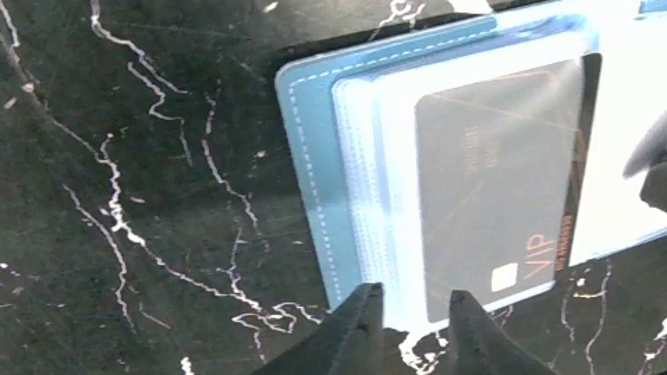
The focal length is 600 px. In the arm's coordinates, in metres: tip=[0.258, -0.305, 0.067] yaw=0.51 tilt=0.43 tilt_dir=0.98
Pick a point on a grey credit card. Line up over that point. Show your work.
Grey credit card: at (504, 124)
Where the gripper would land: (364, 211)
Error right in the image ≈ 0.042 m
Error up in the image ≈ 0.021 m
Image right, in the arm's axes = (cos(yaw), sin(yaw)) = (cos(0.51), sin(0.51)) = (0.873, 0.488)
Image up, in the arm's axes = (-sin(yaw), cos(yaw)) = (-0.488, 0.873)
Move = error right * image right + error up * image up = 0.042 * (0.873, 0.488) + 0.021 * (-0.488, 0.873) = (0.026, 0.039) m
New position = tip + move = (0.258, -0.305) + (0.026, 0.039) = (0.284, -0.266) m
Length of the move = sqrt(0.026^2 + 0.039^2) = 0.047 m
Lined up already (within 0.02 m)? 0.047 >= 0.02, so no
